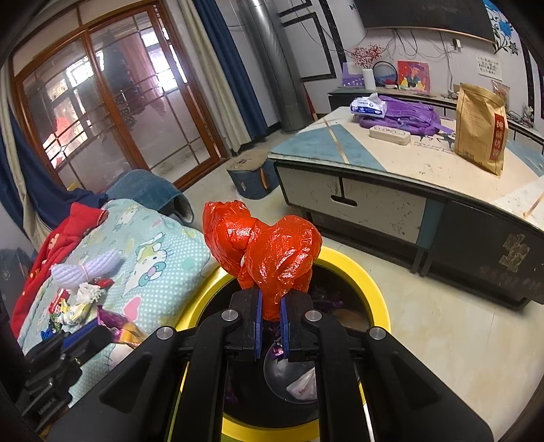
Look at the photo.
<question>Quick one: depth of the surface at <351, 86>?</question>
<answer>About 1537 mm</answer>
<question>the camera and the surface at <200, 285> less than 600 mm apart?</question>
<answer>Yes</answer>
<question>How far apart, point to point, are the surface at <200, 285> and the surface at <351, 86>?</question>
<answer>About 2046 mm</answer>
